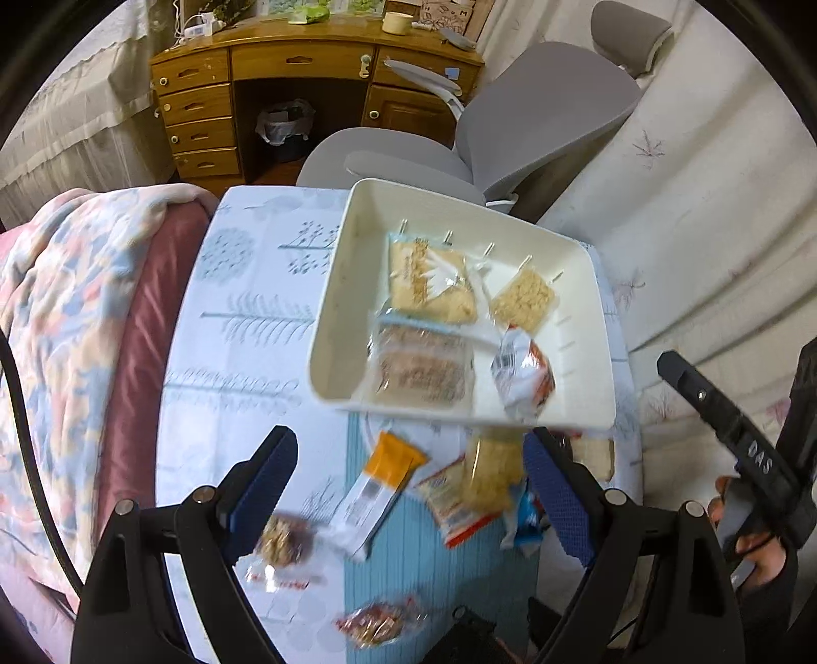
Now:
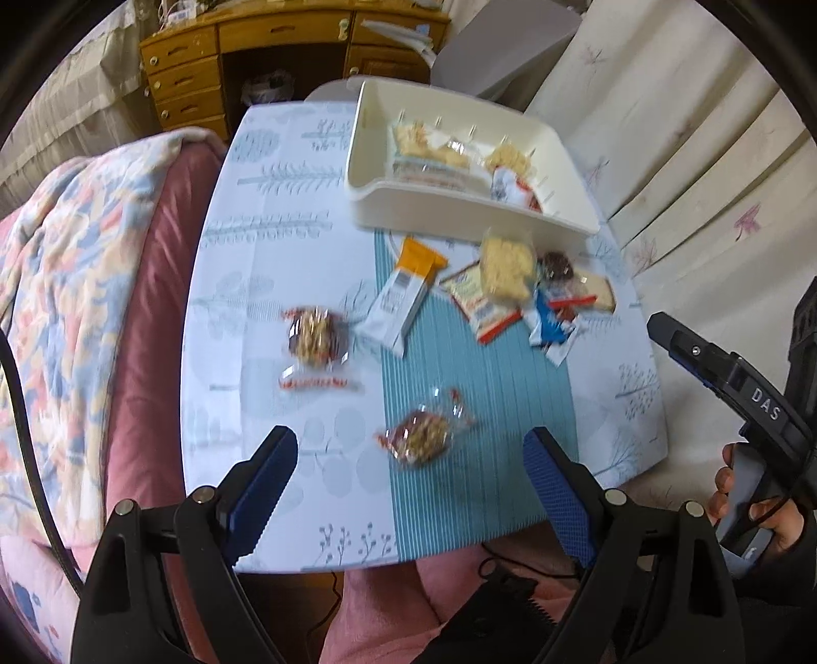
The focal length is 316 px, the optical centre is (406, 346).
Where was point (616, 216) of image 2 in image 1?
[640, 353]
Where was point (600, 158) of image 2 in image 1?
[636, 271]
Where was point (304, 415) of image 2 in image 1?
[270, 596]
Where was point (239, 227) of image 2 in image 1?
[200, 386]
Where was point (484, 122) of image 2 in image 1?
[505, 238]
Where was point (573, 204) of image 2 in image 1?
[593, 370]
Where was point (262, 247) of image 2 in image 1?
[224, 420]
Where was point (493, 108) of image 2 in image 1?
[519, 224]
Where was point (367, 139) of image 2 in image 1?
[357, 260]
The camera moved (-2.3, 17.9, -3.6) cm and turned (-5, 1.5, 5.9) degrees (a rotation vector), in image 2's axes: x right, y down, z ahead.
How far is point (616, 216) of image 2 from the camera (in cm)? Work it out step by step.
In image 1: (640, 353)
Lens distortion: too large to triangulate
Depth by eye ~ 45.3 cm
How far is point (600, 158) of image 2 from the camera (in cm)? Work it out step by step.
In image 1: (636, 271)
Lens distortion: too large to triangulate
Depth by eye ~ 45.4 cm
